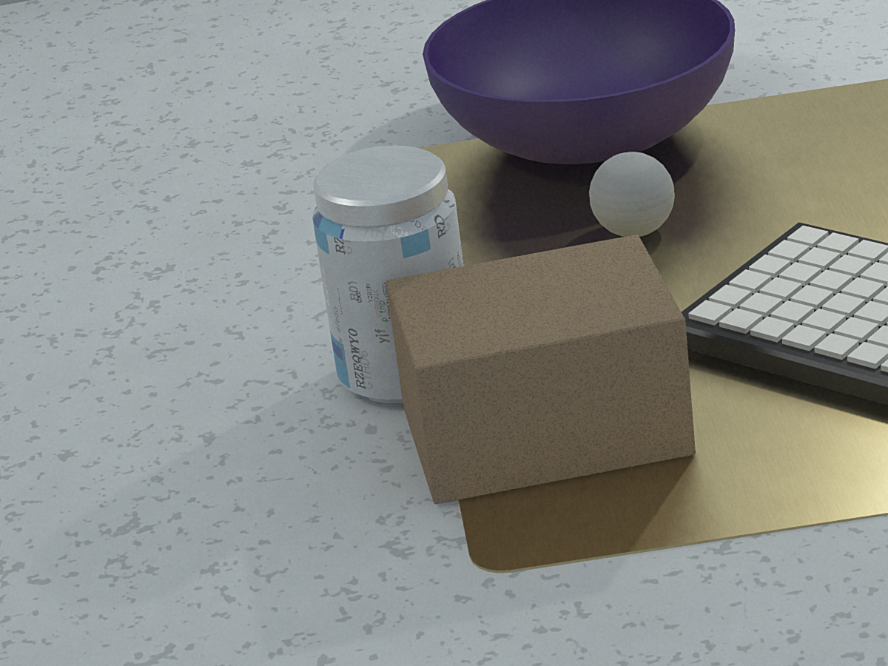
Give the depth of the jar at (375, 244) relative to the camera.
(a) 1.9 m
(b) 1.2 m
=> b
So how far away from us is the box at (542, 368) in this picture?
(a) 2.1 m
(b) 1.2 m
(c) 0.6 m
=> b
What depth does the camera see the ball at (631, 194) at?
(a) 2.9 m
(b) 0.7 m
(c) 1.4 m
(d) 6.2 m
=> c
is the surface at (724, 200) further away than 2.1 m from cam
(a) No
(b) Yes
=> a
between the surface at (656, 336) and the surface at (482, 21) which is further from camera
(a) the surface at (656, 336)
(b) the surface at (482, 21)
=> b
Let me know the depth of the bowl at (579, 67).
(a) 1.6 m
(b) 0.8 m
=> a
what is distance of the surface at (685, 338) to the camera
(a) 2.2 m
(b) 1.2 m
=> b
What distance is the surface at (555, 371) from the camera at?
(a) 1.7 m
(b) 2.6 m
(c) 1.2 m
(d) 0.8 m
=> c
